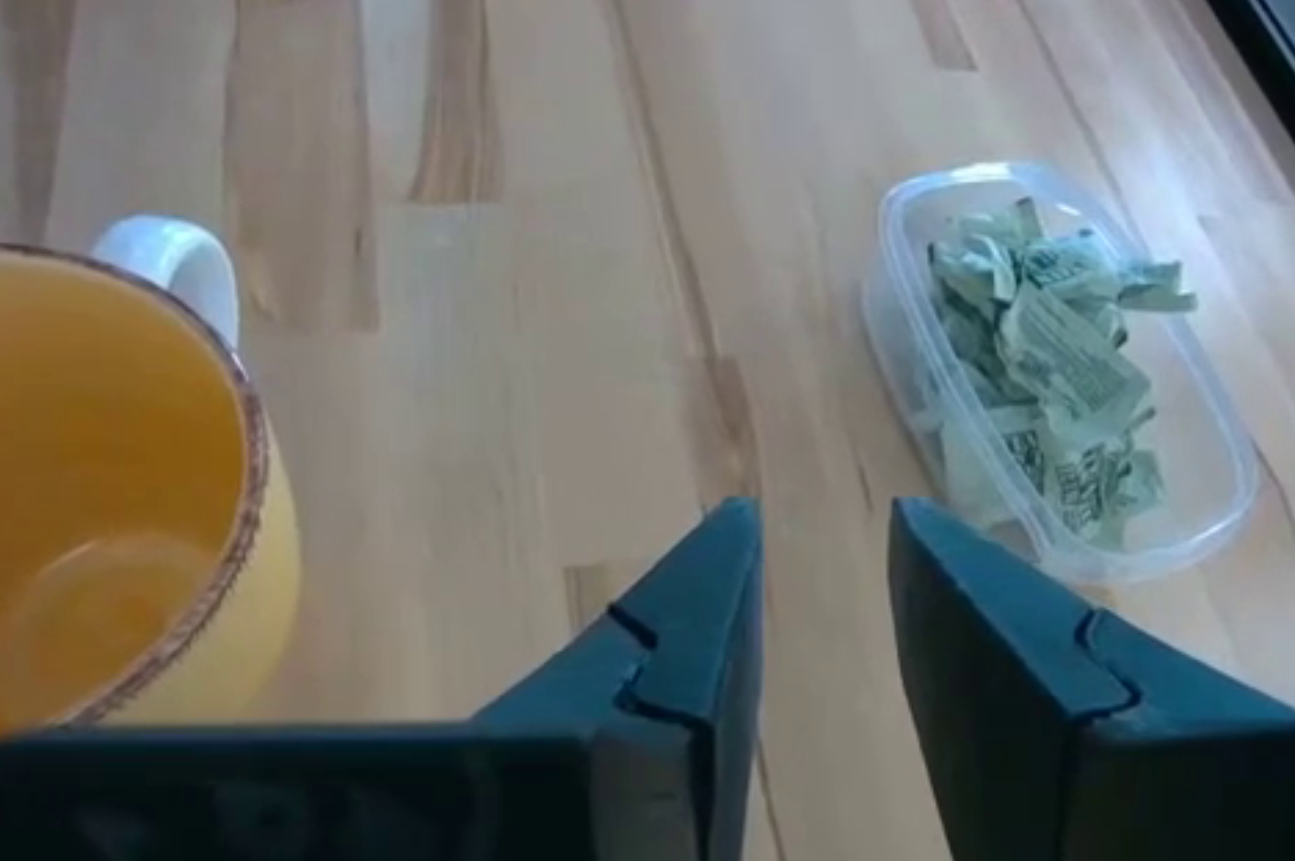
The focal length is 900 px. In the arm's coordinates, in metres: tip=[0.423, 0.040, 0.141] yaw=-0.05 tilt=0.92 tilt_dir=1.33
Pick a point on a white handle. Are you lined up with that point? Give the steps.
White handle: at (167, 249)
Going straight down, the gripper lands at: (661, 751)
Error right in the image ≈ -0.116 m
Error up in the image ≈ 0.074 m
Image right, in the arm's axes = (cos(yaw), sin(yaw)) = (cos(-0.05), sin(-0.05)) = (0.999, -0.050)
Image up, in the arm's axes = (-sin(yaw), cos(yaw)) = (0.050, 0.999)
Move = error right * image right + error up * image up = -0.116 * (0.999, -0.050) + 0.074 * (0.050, 0.999) = (-0.112, 0.080) m
New position = tip + move = (0.423, 0.040) + (-0.112, 0.080) = (0.311, 0.120) m
Distance to move = sqrt((-0.112)^2 + 0.080^2) = 0.138 m
Lined up (within 0.02 m)? 0.138 >= 0.02, so no
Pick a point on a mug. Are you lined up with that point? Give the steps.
Mug: at (86, 498)
Going straight down, the gripper lands at: (661, 751)
Error right in the image ≈ -0.137 m
Error up in the image ≈ 0.041 m
Image right, in the arm's axes = (cos(yaw), sin(yaw)) = (cos(-0.05), sin(-0.05)) = (0.999, -0.050)
Image up, in the arm's axes = (-sin(yaw), cos(yaw)) = (0.050, 0.999)
Move = error right * image right + error up * image up = -0.137 * (0.999, -0.050) + 0.041 * (0.050, 0.999) = (-0.135, 0.048) m
New position = tip + move = (0.423, 0.040) + (-0.135, 0.048) = (0.288, 0.088) m
Distance to move = sqrt((-0.135)^2 + 0.048^2) = 0.143 m
Lined up (within 0.02 m)? 0.143 >= 0.02, so no
